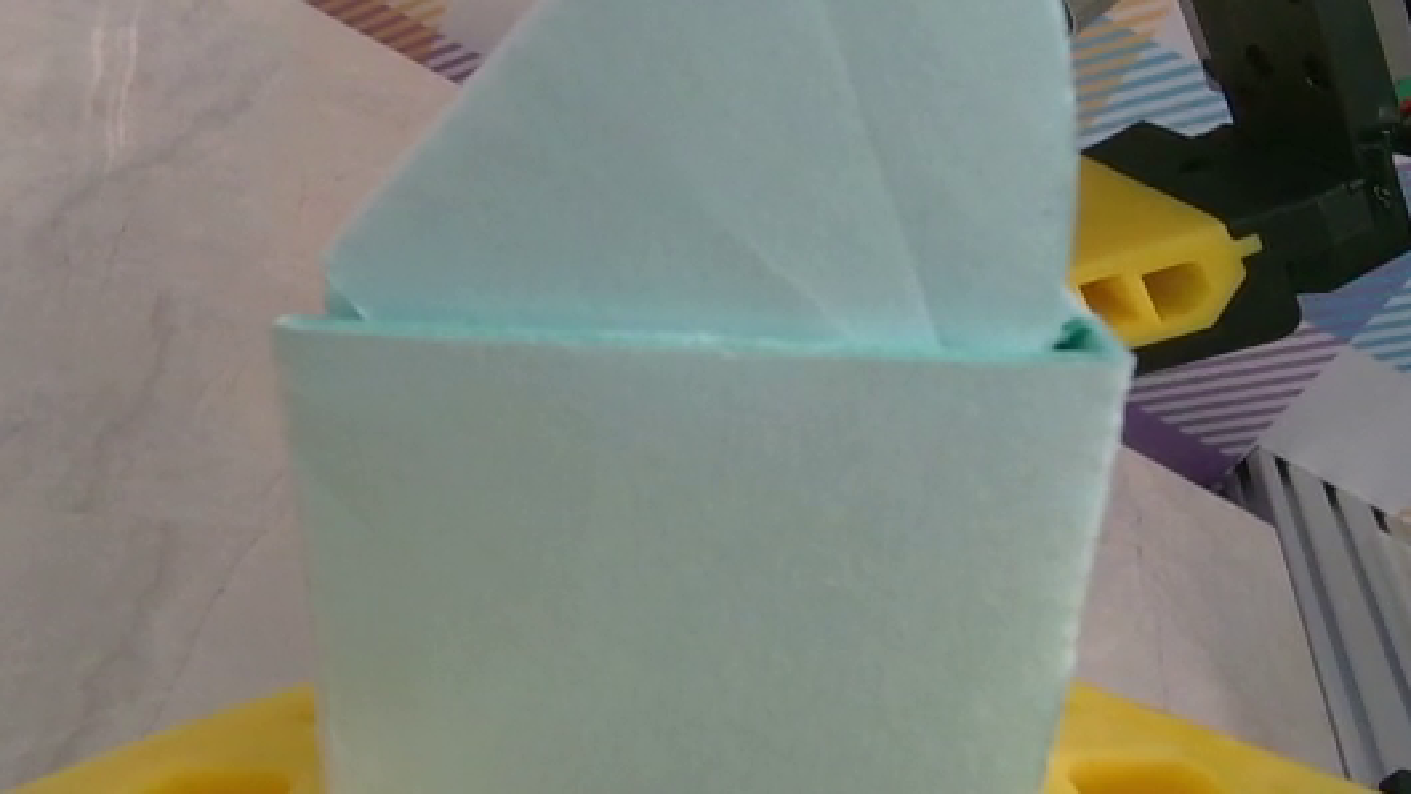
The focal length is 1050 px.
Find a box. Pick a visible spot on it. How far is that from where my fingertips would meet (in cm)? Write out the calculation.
Where the fingertips would meet: at (670, 713), depth ≈ 9.3 cm
Box: at (704, 582), depth ≈ 5.0 cm
Forward = object depth - fingertip depth = 5.0 - 9.3 = -4.3 cm
Right of the fingertips ≈ 0.1 cm
Down from the fingertips ≈ -2.3 cm
Straight-line distance = sqrt(forward^2 + right^2 + down^2) = sqrt((-4.3)^2 + 0.1^2 + (-2.3)^2) = 4.9 cm
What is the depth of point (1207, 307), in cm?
18.0
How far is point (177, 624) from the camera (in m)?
0.27
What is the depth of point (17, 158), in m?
0.38
